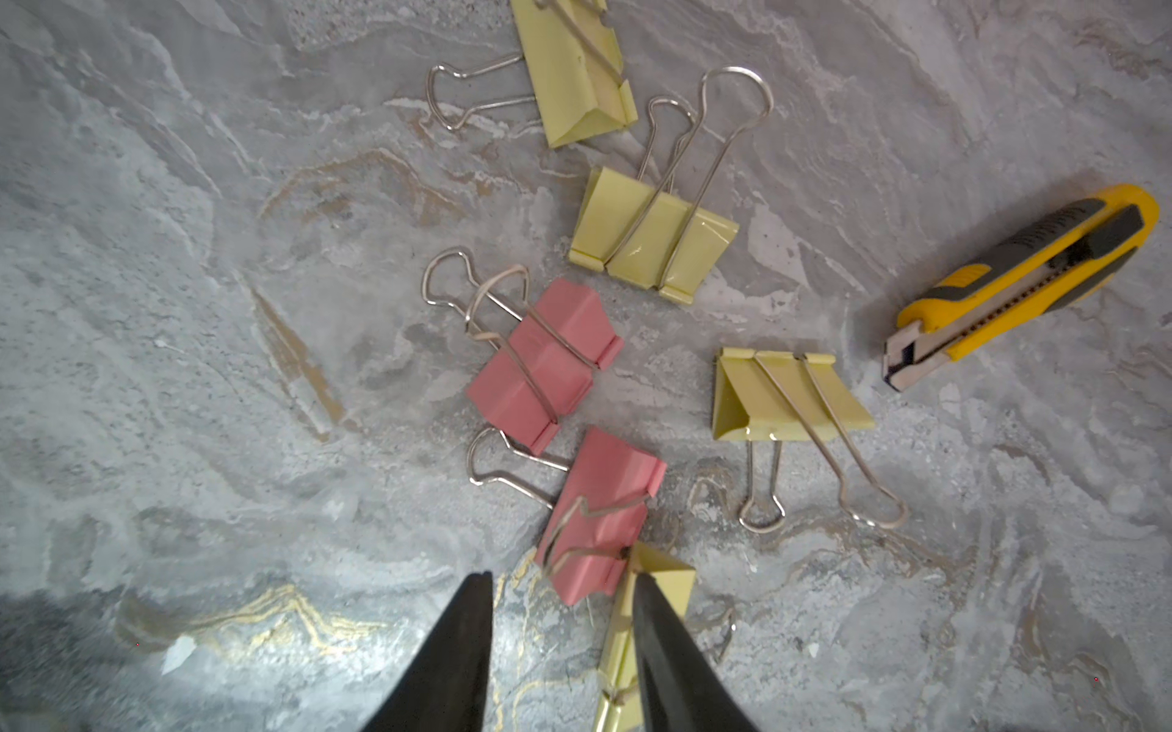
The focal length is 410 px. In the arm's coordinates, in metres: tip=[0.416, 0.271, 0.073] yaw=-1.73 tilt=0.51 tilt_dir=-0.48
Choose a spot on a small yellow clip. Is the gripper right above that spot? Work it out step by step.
Small yellow clip: at (620, 707)
Going straight down, the gripper lands at: (538, 509)
Gap right in the picture ~ 0.023 m
Gap up in the picture ~ -0.051 m
Picture right, in the arm's axes = (cos(yaw), sin(yaw)) = (cos(-1.73), sin(-1.73)) = (-0.159, -0.987)
Picture up, in the arm's axes = (-sin(yaw), cos(yaw)) = (0.987, -0.159)
Move = gap right * picture right + gap up * picture up = 0.023 * (-0.159, -0.987) + (-0.051) * (0.987, -0.159) = (-0.054, -0.015) m
Target = tip + move = (0.416, 0.271) + (-0.054, -0.015) = (0.362, 0.256) m
Distance to move = sqrt((-0.054)**2 + (-0.015)**2) = 0.056 m
Lined up (within 0.02 m)? 0.056 >= 0.02, so no
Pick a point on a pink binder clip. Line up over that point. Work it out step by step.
Pink binder clip: at (616, 476)
Going straight down, the gripper lands at: (538, 509)
Gap right in the picture ~ 0.024 m
Gap up in the picture ~ 0.015 m
Picture right, in the arm's axes = (cos(yaw), sin(yaw)) = (cos(-1.73), sin(-1.73)) = (-0.159, -0.987)
Picture up, in the arm's axes = (-sin(yaw), cos(yaw)) = (0.987, -0.159)
Move = gap right * picture right + gap up * picture up = 0.024 * (-0.159, -0.987) + 0.015 * (0.987, -0.159) = (0.011, -0.026) m
Target = tip + move = (0.416, 0.271) + (0.011, -0.026) = (0.427, 0.245) m
Distance to move = sqrt(0.011**2 + (-0.026)**2) = 0.028 m
Lined up to begin with (within 0.02 m)? 0.028 >= 0.02, so no
